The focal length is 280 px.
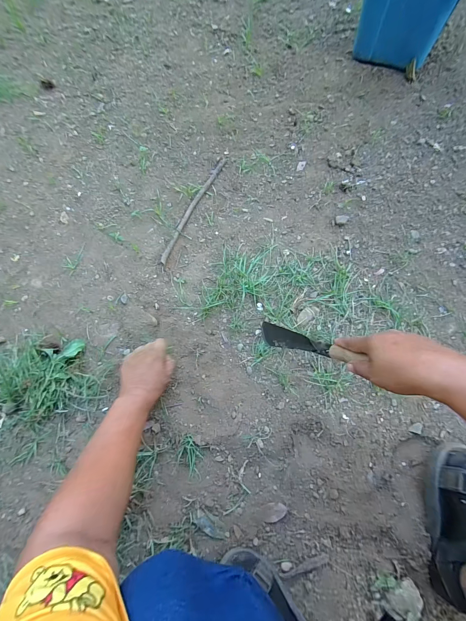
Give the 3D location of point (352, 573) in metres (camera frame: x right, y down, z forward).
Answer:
(0.201, 0.443, 0.472)

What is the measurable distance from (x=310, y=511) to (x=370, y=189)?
675 mm

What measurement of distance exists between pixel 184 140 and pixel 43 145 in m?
0.342

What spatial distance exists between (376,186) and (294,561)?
0.768 m

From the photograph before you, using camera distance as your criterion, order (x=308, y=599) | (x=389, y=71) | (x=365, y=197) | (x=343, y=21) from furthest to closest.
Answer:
(x=343, y=21) → (x=389, y=71) → (x=365, y=197) → (x=308, y=599)

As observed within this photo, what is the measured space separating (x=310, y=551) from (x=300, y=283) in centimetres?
47.8

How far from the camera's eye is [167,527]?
1.541 ft

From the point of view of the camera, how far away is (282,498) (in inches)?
19.46

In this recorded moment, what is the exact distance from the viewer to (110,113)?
0.722m

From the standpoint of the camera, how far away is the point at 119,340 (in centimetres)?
57.2

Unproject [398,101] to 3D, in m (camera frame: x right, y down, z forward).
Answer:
(0.421, -0.531, 0.711)

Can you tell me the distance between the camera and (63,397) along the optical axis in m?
0.526

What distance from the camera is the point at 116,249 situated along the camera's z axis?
62.1 centimetres

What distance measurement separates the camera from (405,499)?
50.2 centimetres

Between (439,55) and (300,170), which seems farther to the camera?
(439,55)

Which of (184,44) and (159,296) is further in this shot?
(184,44)

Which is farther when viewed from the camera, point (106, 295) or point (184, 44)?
point (184, 44)

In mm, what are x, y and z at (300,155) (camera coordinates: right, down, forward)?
(166, -383, 691)

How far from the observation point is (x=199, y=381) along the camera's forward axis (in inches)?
21.60

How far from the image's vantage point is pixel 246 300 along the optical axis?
1.889 ft

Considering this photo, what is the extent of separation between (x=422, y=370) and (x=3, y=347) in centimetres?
69.9

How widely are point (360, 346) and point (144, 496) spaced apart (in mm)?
433

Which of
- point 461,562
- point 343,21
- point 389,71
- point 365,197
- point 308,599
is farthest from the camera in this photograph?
point 343,21
